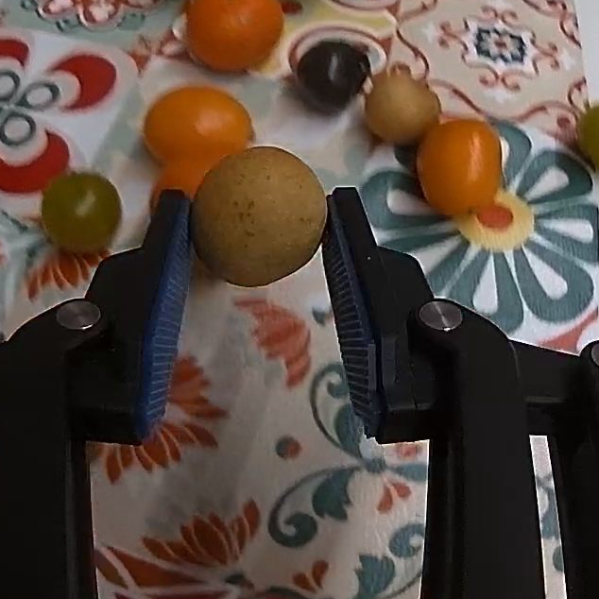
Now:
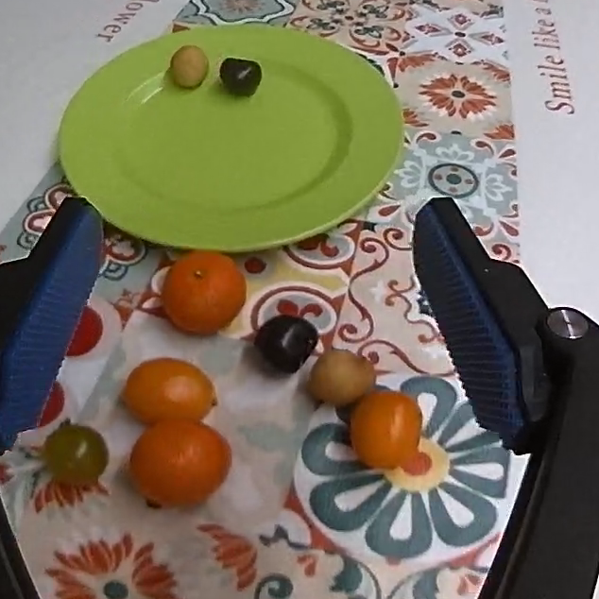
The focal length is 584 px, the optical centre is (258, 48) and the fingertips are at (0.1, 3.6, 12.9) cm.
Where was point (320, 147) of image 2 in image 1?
out of view
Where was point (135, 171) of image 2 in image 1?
out of view
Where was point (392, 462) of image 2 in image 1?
[469, 209]
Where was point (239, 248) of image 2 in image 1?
out of view
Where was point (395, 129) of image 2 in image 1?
out of view
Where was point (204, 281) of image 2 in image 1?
out of view
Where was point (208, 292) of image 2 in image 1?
[241, 11]
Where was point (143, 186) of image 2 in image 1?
out of view
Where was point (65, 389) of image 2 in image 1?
[69, 143]
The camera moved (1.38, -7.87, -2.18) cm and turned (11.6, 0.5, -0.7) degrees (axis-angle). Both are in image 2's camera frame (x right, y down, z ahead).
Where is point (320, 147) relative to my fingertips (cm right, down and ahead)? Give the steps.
Match in image 1: out of view, so can't triangulate
Depth by eye ≈ 36.1 cm
Right of the camera = (x - centre x) × depth / focal length = (320 - 258) × 36.1 / 584 = 3.8 cm
Down from the camera = (y - centre y) × depth / focal length = (147 - 48) × 36.1 / 584 = 6.1 cm
Offset = (right, down, depth) - fingertips = (3.8, 6.1, 36.1) - (0.1, 3.6, 12.9) = (3.7, 2.5, 23.2) cm
Between the fingers? no
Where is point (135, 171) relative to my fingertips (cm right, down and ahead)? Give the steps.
Match in image 1: out of view, so can't triangulate
Depth by eye ≈ 34.7 cm
Right of the camera ≈ -7.5 cm
Down from the camera ≈ 7.5 cm
Offset = (right, down, depth) - fingertips = (-7.5, 7.5, 34.7) - (0.1, 3.6, 12.9) = (-7.6, 3.9, 21.8) cm
Between the fingers? no
